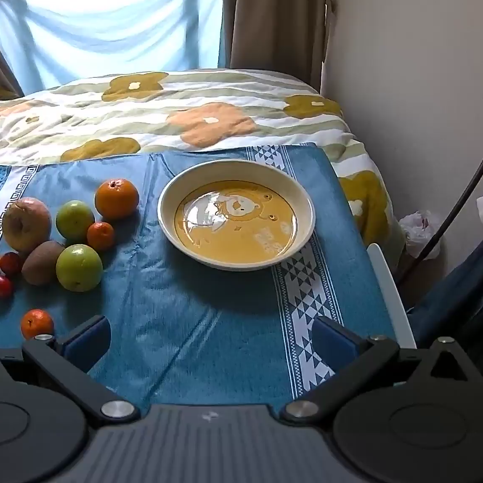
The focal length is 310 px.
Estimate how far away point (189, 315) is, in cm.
32.9
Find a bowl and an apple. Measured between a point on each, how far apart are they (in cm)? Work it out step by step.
Bowl: pixel (198, 176), depth ≈ 45.2 cm
Apple: pixel (79, 269), depth ≈ 32.6 cm
Gap in the image plane ≈ 18.1 cm
Depth gap = 45.2 − 32.6 = 12.6 cm
Total distance = √(gap in the image plane² + depth gap²) = √(18.1² + 12.6²) = 22.1 cm
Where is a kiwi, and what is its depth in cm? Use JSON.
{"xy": [39, 265], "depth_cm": 33.7}
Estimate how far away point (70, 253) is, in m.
0.330
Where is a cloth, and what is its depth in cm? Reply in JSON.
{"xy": [273, 26], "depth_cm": 124.4}
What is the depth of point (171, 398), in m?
0.268
